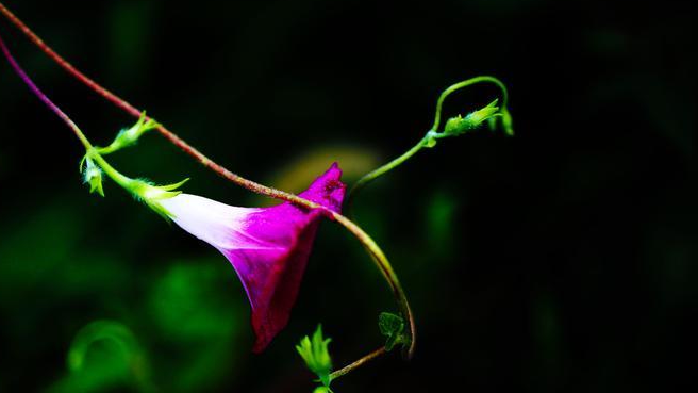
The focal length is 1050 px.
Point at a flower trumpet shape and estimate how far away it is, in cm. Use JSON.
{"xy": [261, 245], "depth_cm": 22.2}
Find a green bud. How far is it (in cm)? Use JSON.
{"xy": [130, 134], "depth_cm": 21.9}
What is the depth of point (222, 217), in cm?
23.0
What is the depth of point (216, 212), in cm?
23.1
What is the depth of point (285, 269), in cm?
20.1
